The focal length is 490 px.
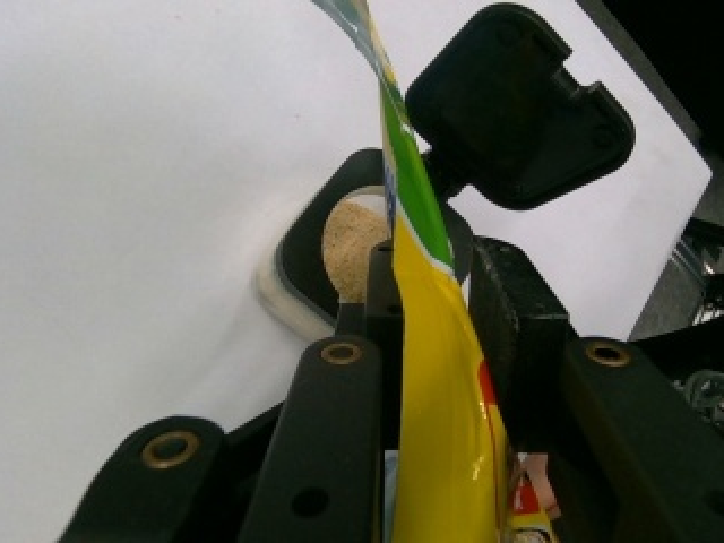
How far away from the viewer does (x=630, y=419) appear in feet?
0.192

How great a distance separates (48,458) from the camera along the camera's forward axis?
0.225 meters

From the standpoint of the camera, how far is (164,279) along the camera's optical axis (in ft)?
0.825

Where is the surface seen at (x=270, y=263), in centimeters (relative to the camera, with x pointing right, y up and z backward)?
(-4.9, 0.4, -26.9)

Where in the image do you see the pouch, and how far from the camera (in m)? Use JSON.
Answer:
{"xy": [428, 374], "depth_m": 0.080}

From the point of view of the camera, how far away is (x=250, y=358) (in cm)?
26.1

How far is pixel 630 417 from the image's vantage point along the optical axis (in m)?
0.059

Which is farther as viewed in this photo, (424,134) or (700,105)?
(700,105)

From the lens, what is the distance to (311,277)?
0.641 ft

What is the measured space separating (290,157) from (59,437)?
0.178m

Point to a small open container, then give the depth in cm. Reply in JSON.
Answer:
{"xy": [351, 243], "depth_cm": 20.4}

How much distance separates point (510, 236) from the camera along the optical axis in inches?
13.03

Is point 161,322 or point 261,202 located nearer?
point 161,322

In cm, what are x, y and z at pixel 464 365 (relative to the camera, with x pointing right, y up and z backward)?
(1.7, -1.6, -8.1)

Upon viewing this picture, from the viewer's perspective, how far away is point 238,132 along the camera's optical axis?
0.276m

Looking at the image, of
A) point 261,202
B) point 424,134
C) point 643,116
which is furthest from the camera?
point 643,116

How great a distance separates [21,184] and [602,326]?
0.362 metres

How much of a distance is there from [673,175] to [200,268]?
383 mm

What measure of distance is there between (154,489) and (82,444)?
0.690 feet
